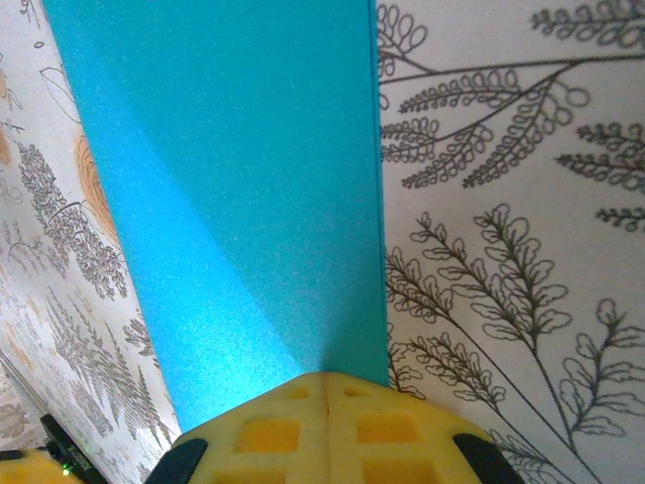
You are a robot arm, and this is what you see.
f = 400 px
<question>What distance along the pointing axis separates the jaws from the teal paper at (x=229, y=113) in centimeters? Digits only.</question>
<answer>1.0</answer>
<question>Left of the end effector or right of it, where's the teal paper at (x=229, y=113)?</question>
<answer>left</answer>
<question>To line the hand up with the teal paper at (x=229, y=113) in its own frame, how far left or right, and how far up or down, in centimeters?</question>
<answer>2.0 left and 6.2 up</answer>
